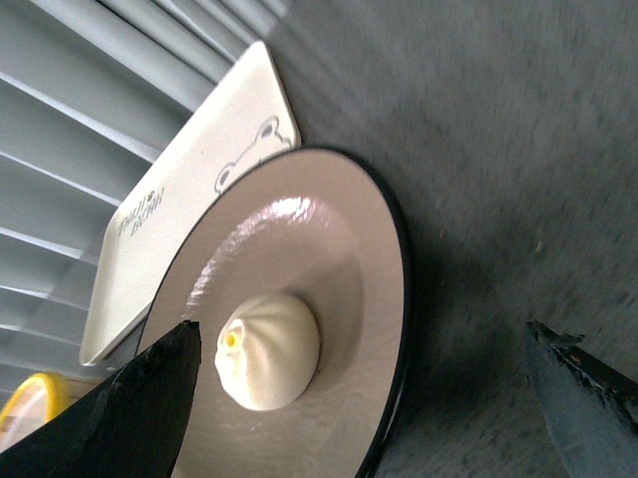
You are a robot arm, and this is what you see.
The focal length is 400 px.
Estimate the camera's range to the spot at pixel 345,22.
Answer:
0.377 m or so.
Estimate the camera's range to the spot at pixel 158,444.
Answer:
0.080 m or so.
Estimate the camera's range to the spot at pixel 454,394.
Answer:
0.171 m or so.
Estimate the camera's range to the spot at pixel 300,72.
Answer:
0.402 m or so.
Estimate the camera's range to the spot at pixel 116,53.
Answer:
0.518 m or so.
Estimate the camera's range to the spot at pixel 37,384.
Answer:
0.374 m or so.
